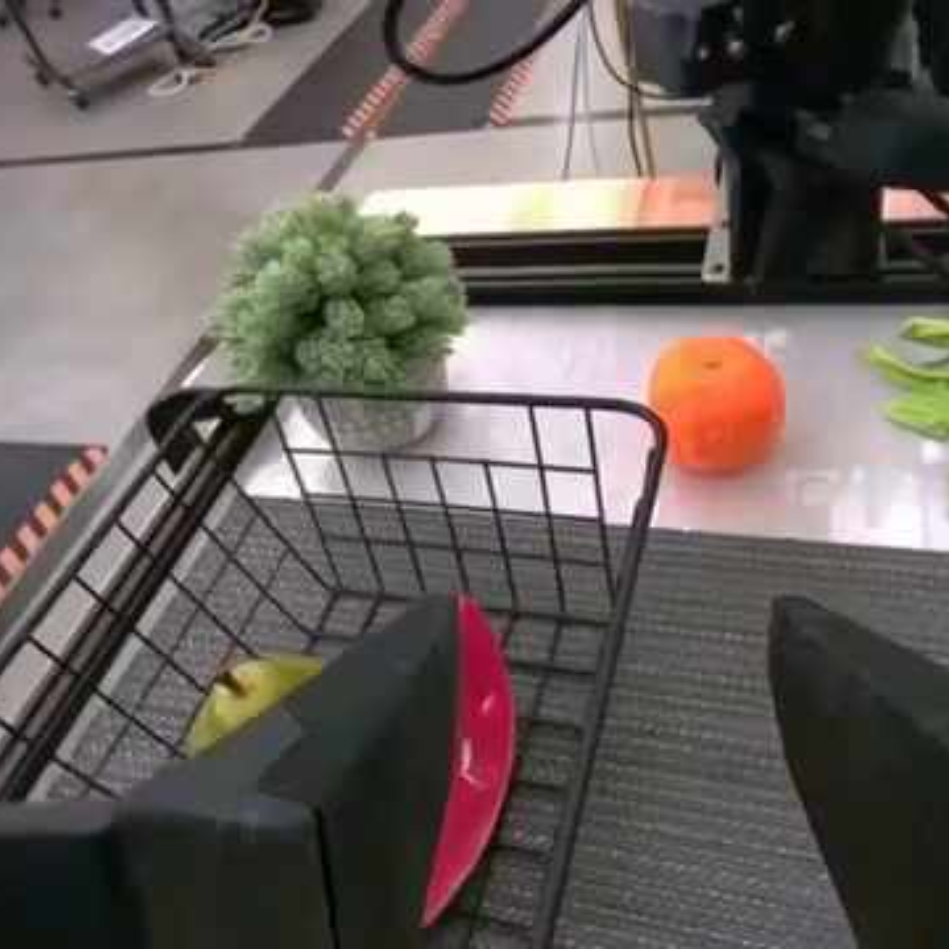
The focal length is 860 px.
- If a wiper moved leftward across the whole photo, which would it pass later, the wrinkled orange fruit @ [718, 386] or the green pear?
[A] the wrinkled orange fruit [B] the green pear
- B
- Which half of the photo should I crop off to keep the green pear, right or left?
[A] left [B] right
- B
- Trimming the picture strip by strip from its top, does the green pear survive longer than the wrinkled orange fruit @ [718, 386]?
[A] yes [B] no
- A
